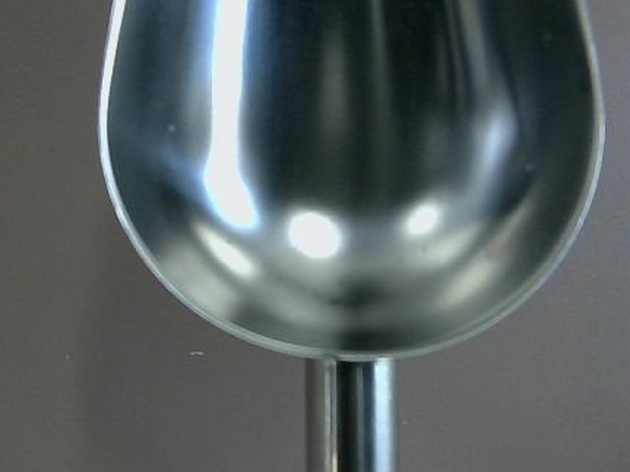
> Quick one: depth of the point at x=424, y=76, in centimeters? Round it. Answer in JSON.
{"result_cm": 15}
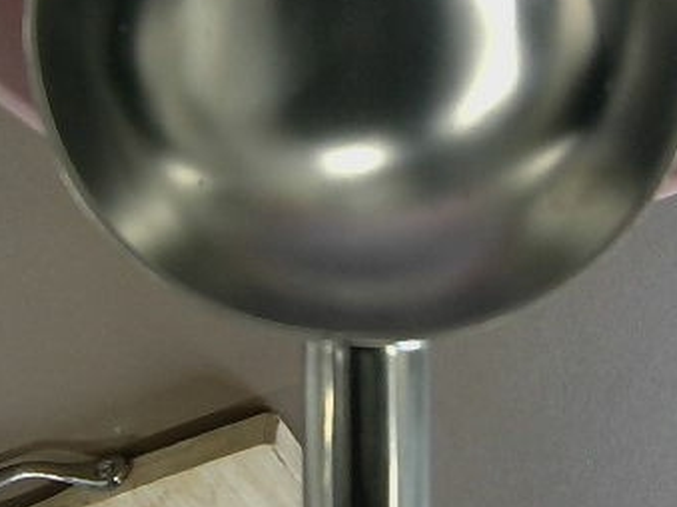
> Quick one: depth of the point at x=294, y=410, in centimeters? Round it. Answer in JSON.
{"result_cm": 33}
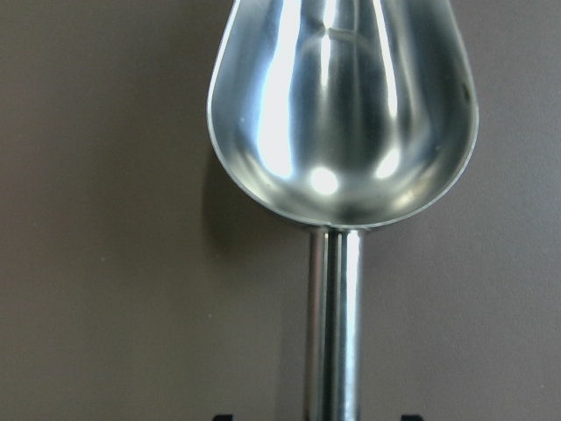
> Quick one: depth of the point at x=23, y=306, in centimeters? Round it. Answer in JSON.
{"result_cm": 19}
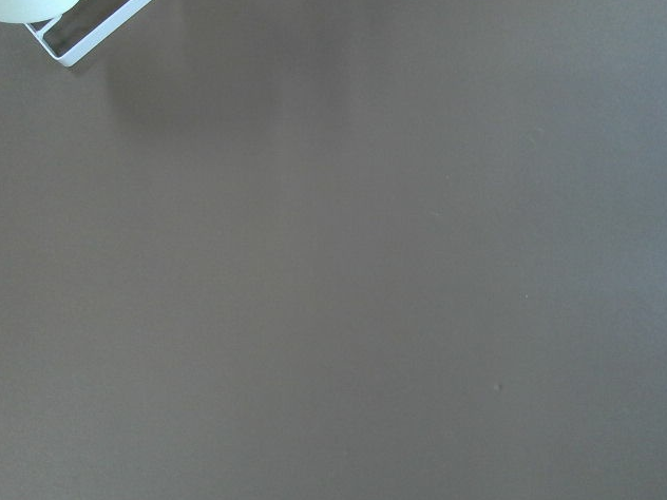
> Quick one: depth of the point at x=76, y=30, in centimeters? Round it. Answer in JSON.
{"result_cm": 36}
